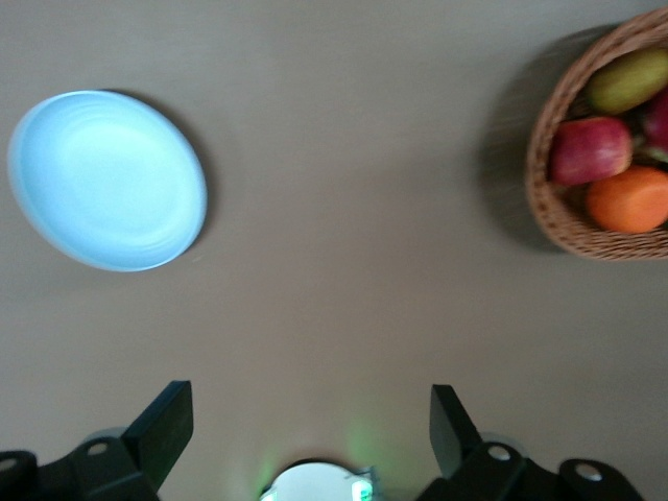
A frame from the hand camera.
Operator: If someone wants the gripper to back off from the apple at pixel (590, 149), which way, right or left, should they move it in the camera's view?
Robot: left
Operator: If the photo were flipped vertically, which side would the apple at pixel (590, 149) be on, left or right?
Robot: right
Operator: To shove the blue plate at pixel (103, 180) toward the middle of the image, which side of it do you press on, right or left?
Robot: left
